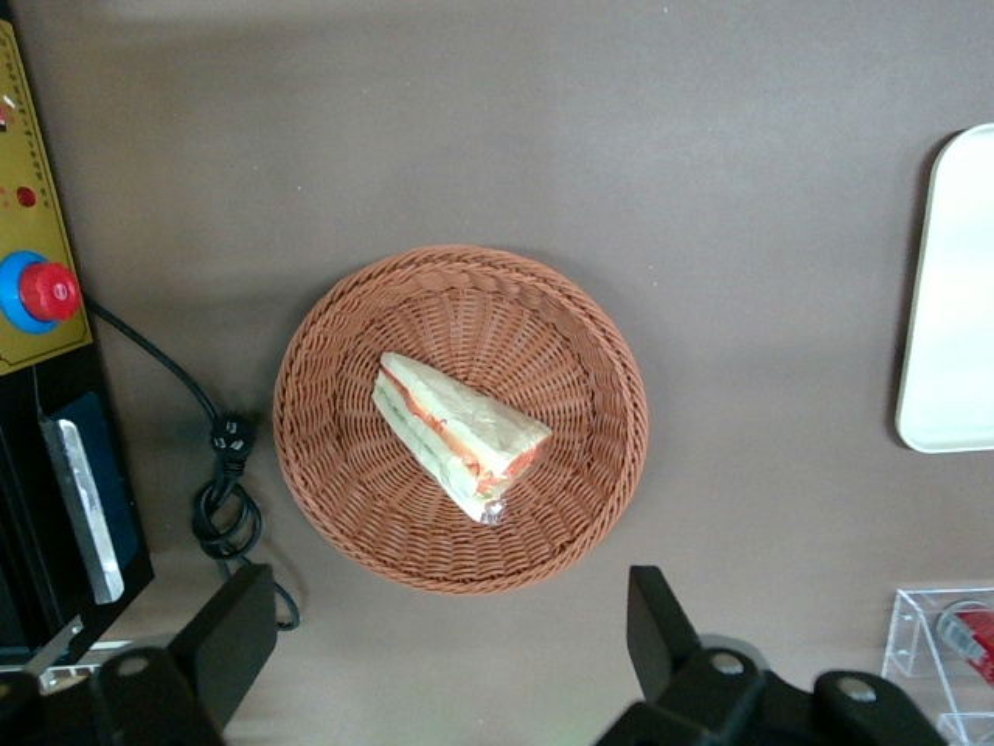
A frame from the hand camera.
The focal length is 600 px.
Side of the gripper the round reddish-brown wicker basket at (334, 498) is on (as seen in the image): left
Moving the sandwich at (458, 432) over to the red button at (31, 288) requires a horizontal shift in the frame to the left.
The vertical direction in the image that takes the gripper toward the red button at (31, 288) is up.
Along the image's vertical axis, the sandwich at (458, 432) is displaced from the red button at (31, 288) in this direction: down.
